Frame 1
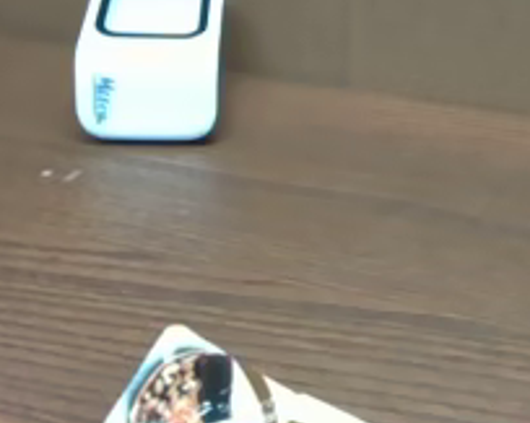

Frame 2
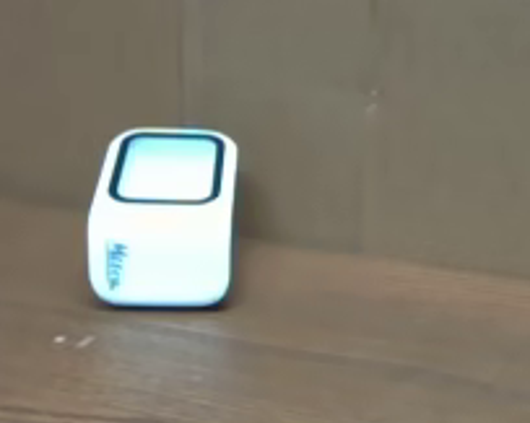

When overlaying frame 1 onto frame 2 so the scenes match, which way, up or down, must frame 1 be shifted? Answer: down
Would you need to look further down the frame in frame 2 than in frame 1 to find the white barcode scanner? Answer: yes
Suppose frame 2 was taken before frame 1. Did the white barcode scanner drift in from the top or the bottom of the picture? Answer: the bottom
